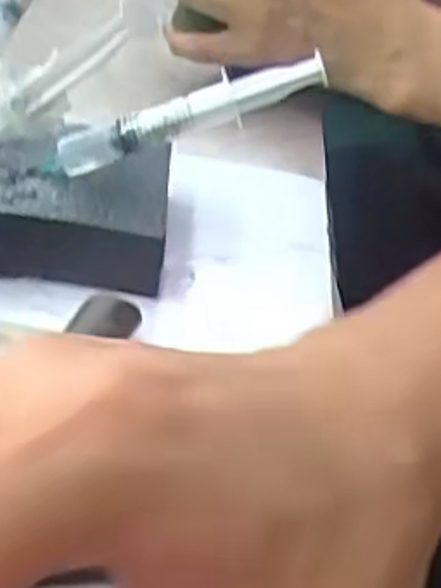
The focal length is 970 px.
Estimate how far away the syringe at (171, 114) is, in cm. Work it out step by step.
Edge pixels: (47, 164), (324, 68)
Physical size ~ 12.7 cm
Size in the image = sqrt((324 - 47)**2 + (164 - 68)**2) = 293 px
Depth = focal length * physical size / size in the image = 970 * 12.7 / 293 = 42.0 cm
